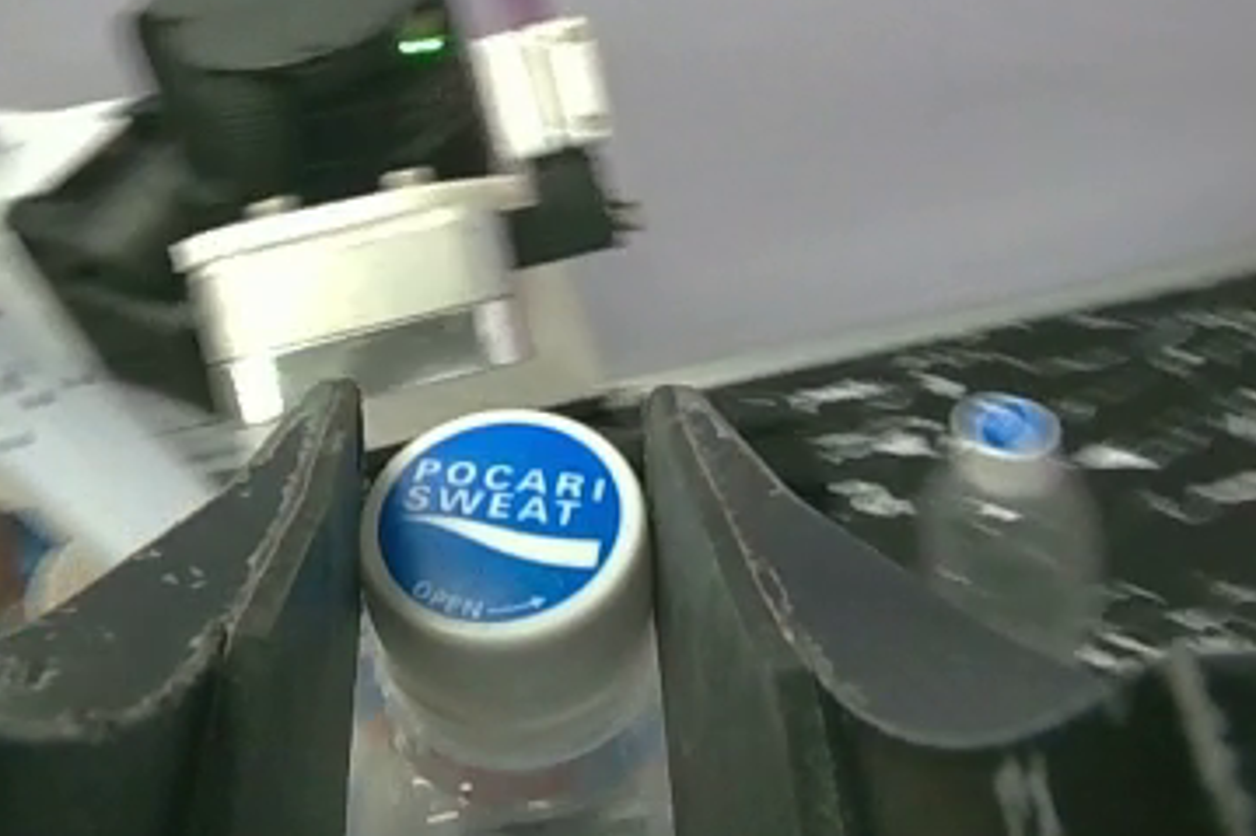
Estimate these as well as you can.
Q1. Turn this picture upside down. Is the white cap at [502, 533] then on the left or right of the bottle at [1009, 515]?
A1. right

Q2. If you edit the photo so the bottle at [1009, 515] and the white cap at [502, 533] trade places, would the white cap at [502, 533] then be on the right or left of the bottle at [1009, 515]?
A2. right

